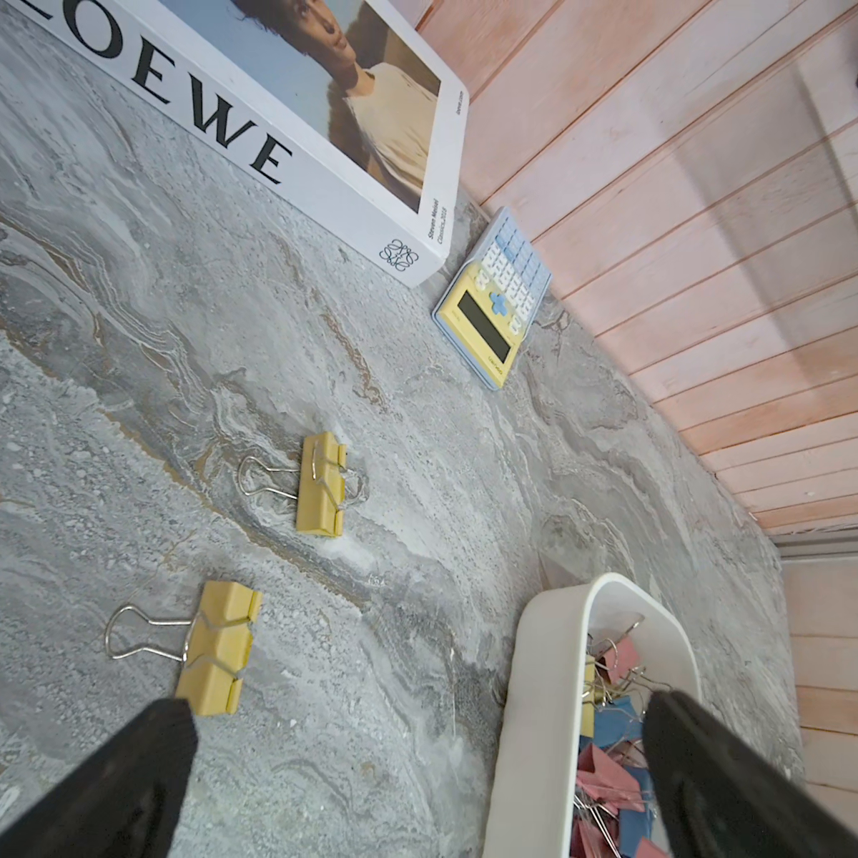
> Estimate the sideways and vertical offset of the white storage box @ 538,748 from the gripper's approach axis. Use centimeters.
6.9cm right, then 18.5cm down.
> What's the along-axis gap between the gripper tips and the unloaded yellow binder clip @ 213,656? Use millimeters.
Roughly 78mm.
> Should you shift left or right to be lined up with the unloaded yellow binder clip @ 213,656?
Left.
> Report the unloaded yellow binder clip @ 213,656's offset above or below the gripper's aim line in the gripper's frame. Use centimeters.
7.7cm down.
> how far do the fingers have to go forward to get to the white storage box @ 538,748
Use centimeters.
Roughly 10.9cm.
